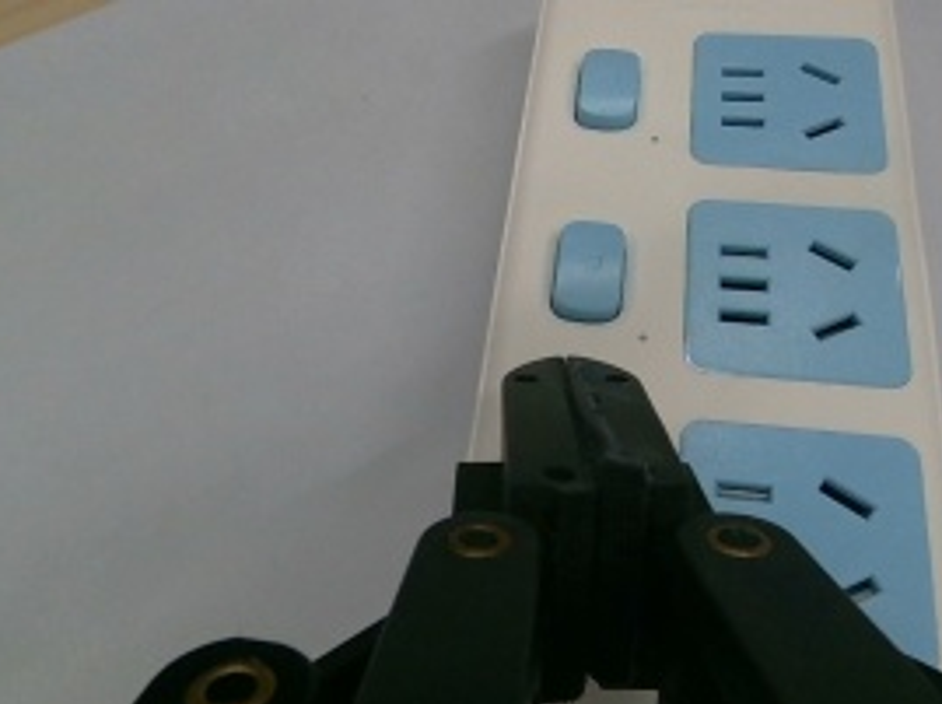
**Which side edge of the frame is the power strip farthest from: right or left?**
Left

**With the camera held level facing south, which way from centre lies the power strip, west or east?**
West

